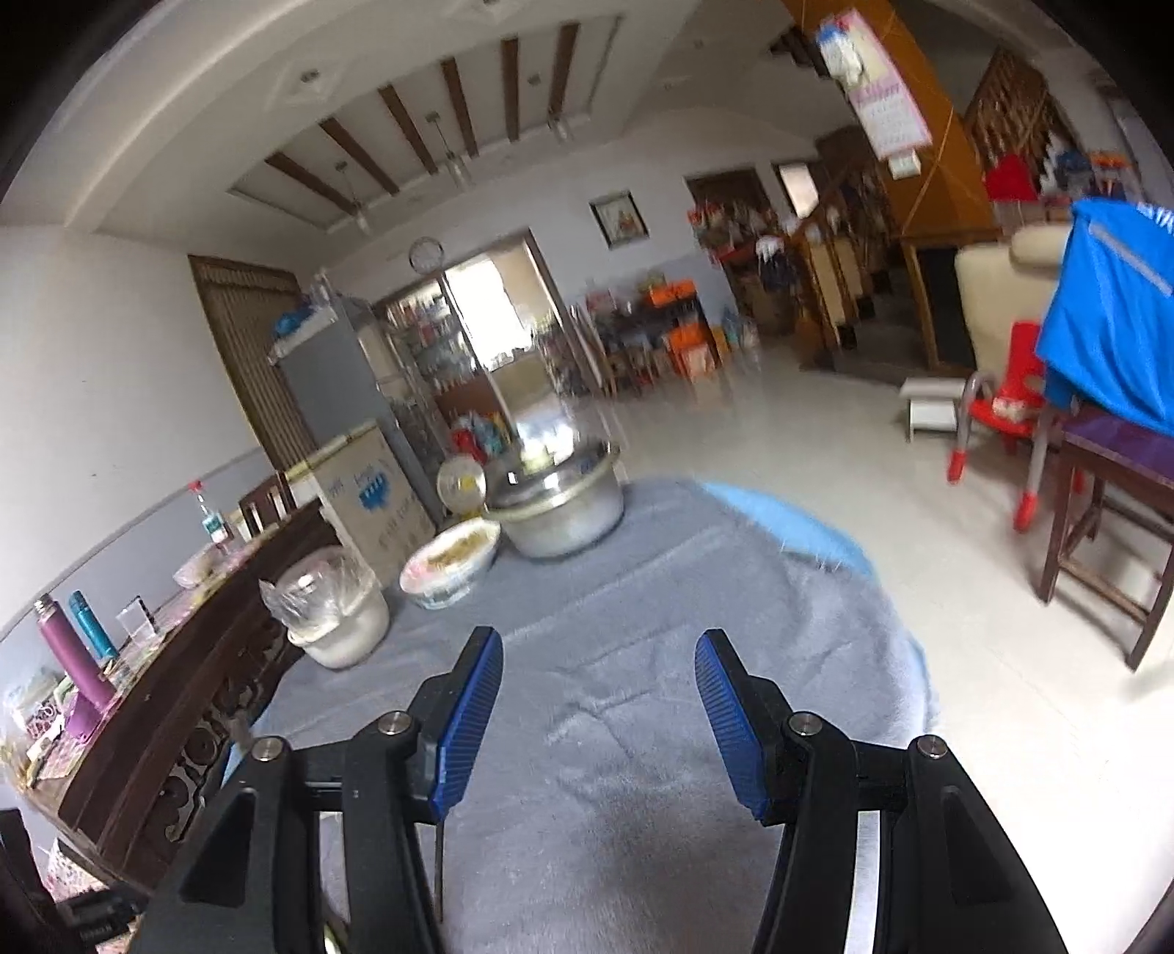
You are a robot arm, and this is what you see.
Q1. In the real world, how wide is the metal pot at (556, 508) (cm)? A rough figure will do. Don't use digits.
A1. Thirteen centimetres.

Q2. How big is the metal pot at (556, 508) along its longest side (cm)? A rough figure will do. Don't use digits.
A2. Twenty centimetres.

Q3. Which is farther from the spot the photo was taken from, the metal pot at (556, 508) or the grey cloth at (601, 829)?
A3. The metal pot.

